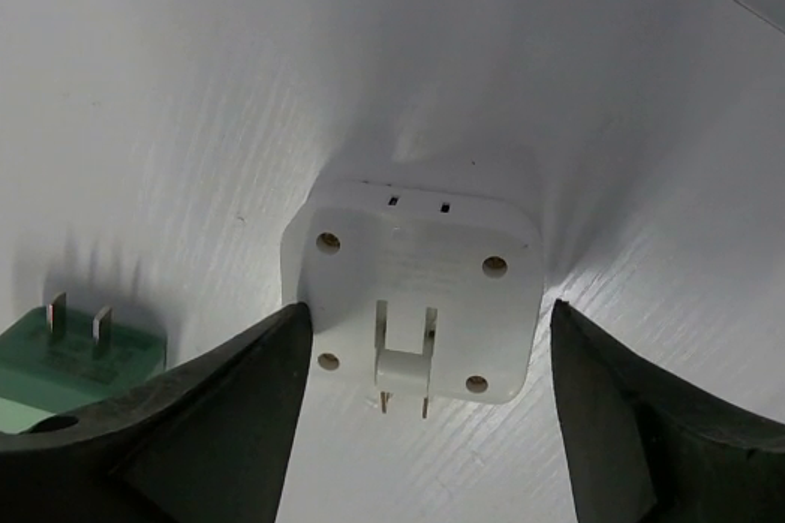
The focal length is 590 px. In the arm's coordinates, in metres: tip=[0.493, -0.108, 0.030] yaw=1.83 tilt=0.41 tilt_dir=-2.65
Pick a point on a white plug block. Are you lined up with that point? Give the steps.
White plug block: pixel (418, 282)
Where the gripper would land: (428, 318)
Offset right in the picture ≈ -0.002 m
Offset up in the picture ≈ 0.012 m
Picture right, in the arm's axes = (cos(yaw), sin(yaw)) = (cos(1.83), sin(1.83)) = (-0.256, 0.967)
Picture up, in the arm's axes = (-sin(yaw), cos(yaw)) = (-0.967, -0.256)
Move = offset right · picture right + offset up · picture up = -0.002 · (-0.256, 0.967) + 0.012 · (-0.967, -0.256) = (-0.011, -0.005) m
New position = tip + move = (0.493, -0.108) + (-0.011, -0.005) = (0.482, -0.113) m
Distance to move = √((-0.011)² + (-0.005)²) = 0.012 m
Lined up (within 0.02 m)? 0.012 < 0.02, so yes
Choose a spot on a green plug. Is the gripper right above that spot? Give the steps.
Green plug: pixel (63, 360)
Where the gripper would land: (428, 318)
Offset right in the picture ≈ -0.101 m
Offset up in the picture ≈ -0.017 m
Picture right, in the arm's axes = (cos(yaw), sin(yaw)) = (cos(1.83), sin(1.83)) = (-0.256, 0.967)
Picture up, in the arm's axes = (-sin(yaw), cos(yaw)) = (-0.967, -0.256)
Move = offset right · picture right + offset up · picture up = -0.101 · (-0.256, 0.967) + (-0.017) · (-0.967, -0.256) = (0.042, -0.093) m
New position = tip + move = (0.493, -0.108) + (0.042, -0.093) = (0.535, -0.201) m
Distance to move = √(0.042² + (-0.093)²) = 0.102 m
Lined up (within 0.02 m)? 0.102 ≥ 0.02, so no
